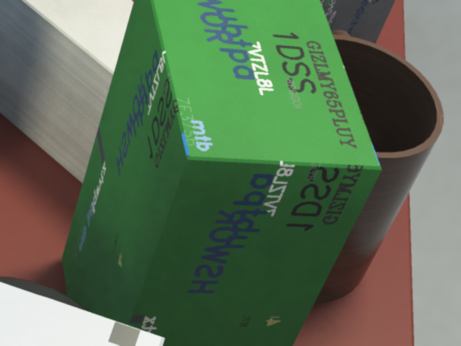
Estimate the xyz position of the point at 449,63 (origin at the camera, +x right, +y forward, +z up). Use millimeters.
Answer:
(361, 2143, 180)

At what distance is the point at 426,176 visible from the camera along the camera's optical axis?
6.334 ft

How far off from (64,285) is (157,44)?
0.159 meters

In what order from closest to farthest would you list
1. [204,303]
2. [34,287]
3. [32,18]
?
[34,287]
[204,303]
[32,18]

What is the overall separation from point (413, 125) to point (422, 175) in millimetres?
1371

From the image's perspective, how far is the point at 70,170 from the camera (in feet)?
1.972

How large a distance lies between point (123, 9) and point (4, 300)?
326mm

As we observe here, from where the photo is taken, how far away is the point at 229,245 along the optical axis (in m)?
0.431

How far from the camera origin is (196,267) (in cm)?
43.6

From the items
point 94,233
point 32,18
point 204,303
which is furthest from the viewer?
point 32,18

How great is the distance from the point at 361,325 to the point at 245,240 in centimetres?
17.2

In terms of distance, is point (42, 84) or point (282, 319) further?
point (42, 84)

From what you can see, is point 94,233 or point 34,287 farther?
point 94,233

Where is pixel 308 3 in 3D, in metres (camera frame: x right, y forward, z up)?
(0.028, 0.468, 0.061)

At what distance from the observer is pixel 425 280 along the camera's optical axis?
5.838 feet

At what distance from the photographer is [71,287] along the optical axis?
544 mm

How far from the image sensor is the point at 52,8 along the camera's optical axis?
1.874 feet

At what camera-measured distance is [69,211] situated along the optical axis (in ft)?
1.924

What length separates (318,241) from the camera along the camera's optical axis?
1.438ft

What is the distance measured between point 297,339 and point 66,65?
15.7 cm

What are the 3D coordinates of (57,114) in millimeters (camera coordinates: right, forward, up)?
(-78, 589, 27)

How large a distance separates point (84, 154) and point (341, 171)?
20.3 centimetres

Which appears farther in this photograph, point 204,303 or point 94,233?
point 94,233
